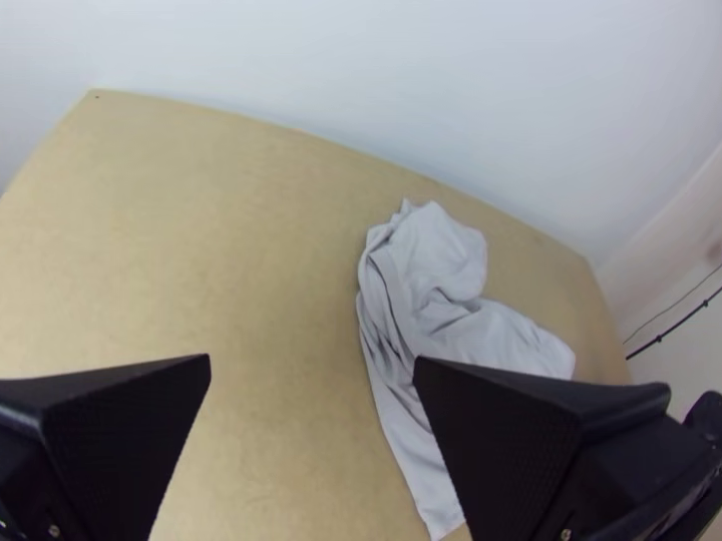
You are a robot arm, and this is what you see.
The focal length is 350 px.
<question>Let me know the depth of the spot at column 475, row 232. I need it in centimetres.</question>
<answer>52.7 centimetres.</answer>
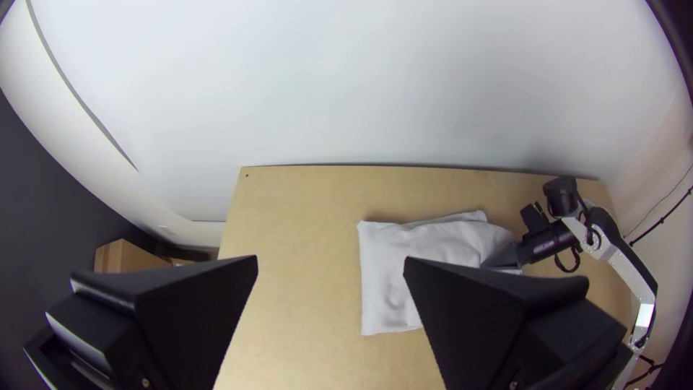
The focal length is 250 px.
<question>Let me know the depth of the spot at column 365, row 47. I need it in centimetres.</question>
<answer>32.9 centimetres.</answer>
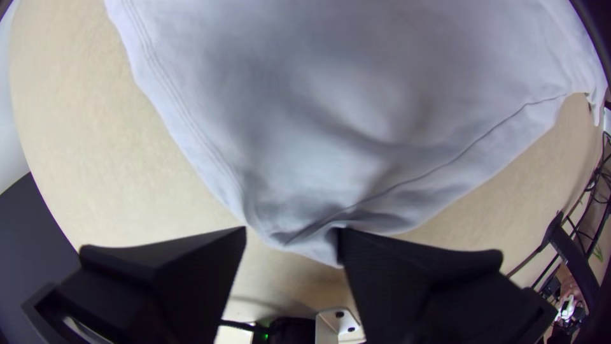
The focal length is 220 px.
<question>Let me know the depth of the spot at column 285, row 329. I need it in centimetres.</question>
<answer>16.0 centimetres.</answer>
